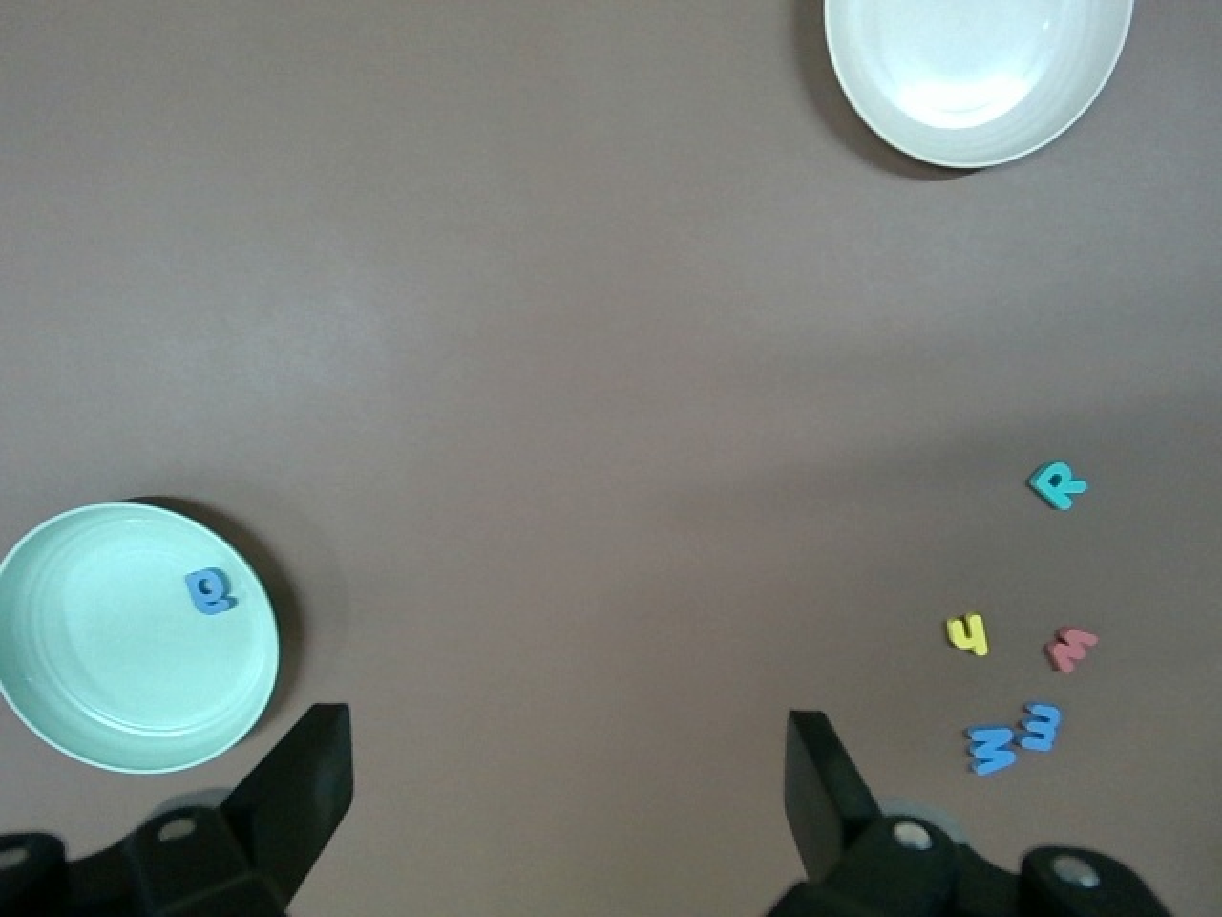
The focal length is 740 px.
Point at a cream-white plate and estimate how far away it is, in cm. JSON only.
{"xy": [974, 79], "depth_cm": 49.0}
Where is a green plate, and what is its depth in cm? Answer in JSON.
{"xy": [94, 667], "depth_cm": 53.4}
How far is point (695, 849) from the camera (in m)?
0.582
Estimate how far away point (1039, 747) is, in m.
0.570
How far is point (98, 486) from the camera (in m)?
0.518
